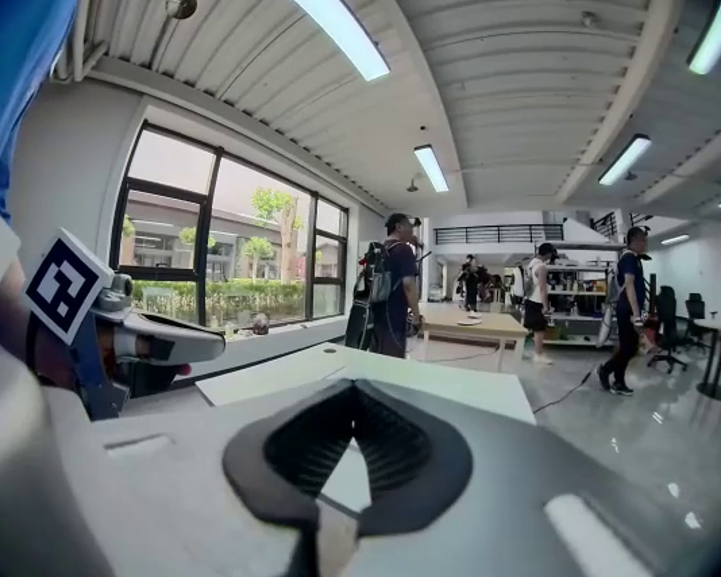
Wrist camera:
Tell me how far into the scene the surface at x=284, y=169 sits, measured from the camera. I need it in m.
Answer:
2.542 metres
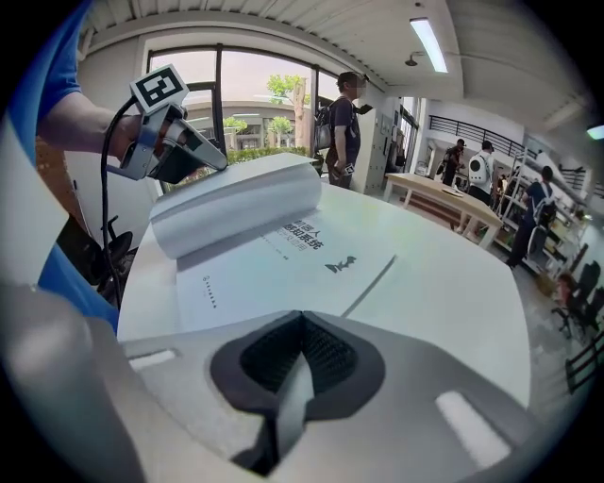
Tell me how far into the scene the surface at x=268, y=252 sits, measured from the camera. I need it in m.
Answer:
0.188 metres
